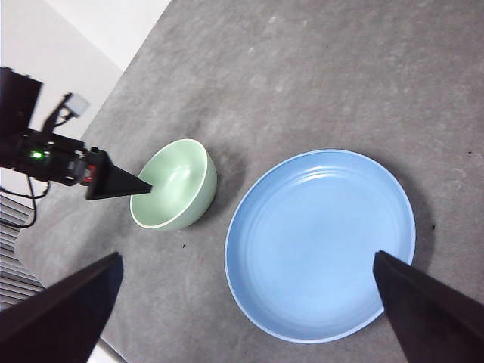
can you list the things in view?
a blue plate, a pale green bowl, a black robot arm with a cable, and the camera's own gripper fingers.

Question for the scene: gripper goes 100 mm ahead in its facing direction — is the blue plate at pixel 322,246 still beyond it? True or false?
True.

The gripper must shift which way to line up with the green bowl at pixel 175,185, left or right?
left

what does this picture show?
a blue plate and a pale green bowl sit on a grey surface, with a black robot arm reaching in from the left and dark gripper fingers at the bottom corners.

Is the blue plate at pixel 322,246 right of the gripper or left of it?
right

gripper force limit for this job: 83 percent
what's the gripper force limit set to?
83 percent

